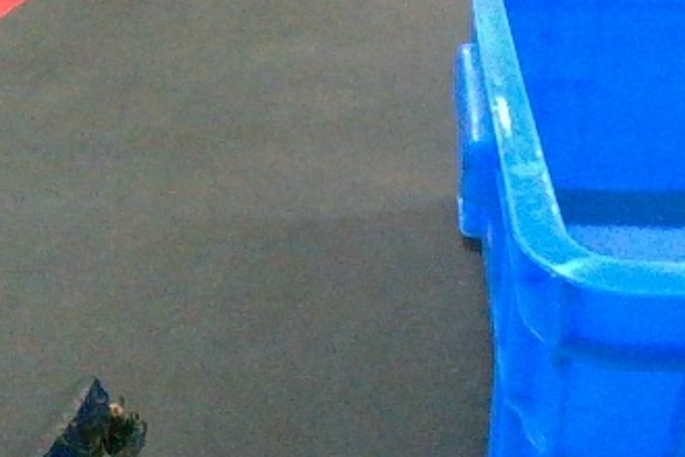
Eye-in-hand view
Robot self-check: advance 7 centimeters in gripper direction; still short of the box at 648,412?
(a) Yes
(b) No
(a)
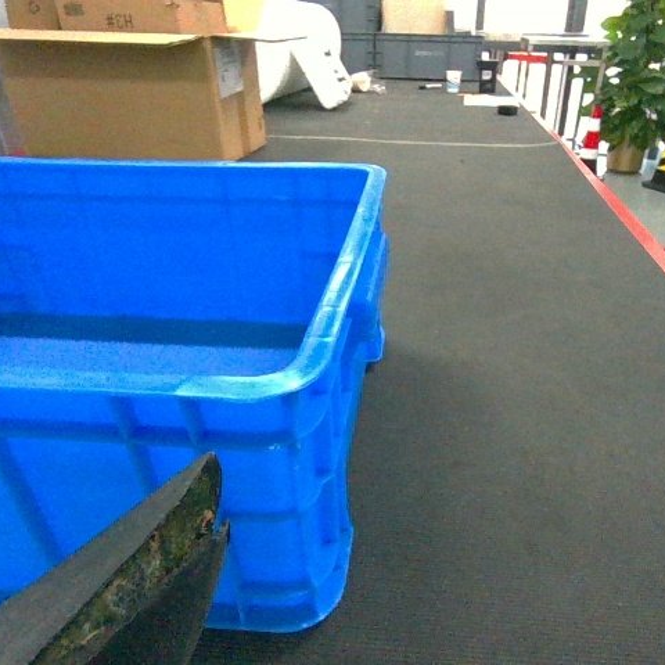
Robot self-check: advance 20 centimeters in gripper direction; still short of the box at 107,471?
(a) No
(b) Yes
(a)
